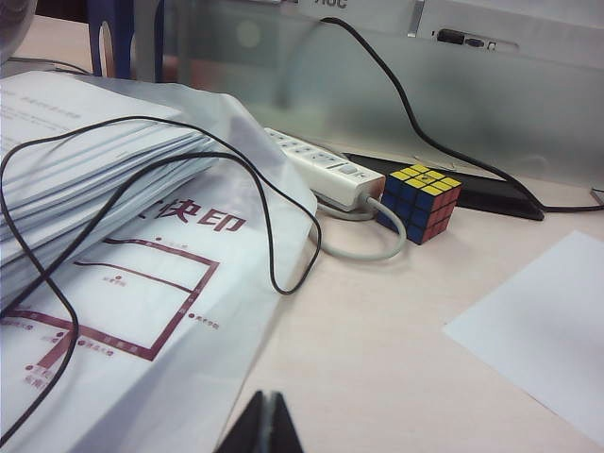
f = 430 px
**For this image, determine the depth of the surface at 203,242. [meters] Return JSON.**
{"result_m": 0.338}

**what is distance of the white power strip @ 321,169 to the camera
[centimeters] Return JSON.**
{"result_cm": 46.5}

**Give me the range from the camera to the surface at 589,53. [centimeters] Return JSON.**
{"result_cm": 66.8}

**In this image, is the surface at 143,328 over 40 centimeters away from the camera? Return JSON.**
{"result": false}

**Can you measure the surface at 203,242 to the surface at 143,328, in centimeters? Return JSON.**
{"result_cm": 9.4}

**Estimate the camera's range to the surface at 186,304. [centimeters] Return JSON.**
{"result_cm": 28.3}

